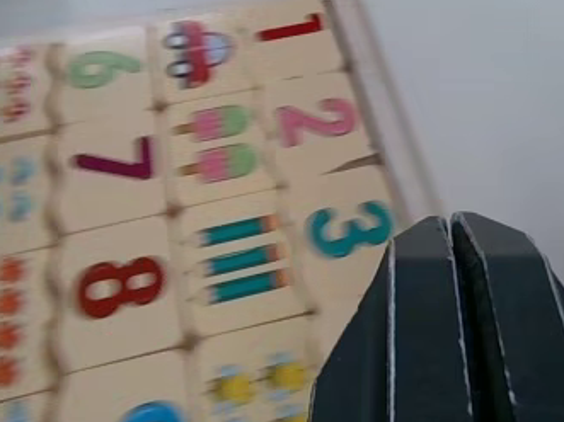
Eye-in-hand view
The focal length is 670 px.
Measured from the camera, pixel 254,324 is 0.151 m away.
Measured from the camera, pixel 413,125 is 0.180 m away.
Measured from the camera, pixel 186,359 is 0.148 m away.
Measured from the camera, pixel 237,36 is 0.202 m away.
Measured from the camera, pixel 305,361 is 0.145 m away.
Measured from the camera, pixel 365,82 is 0.189 m away.
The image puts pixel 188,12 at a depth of 0.212 m.
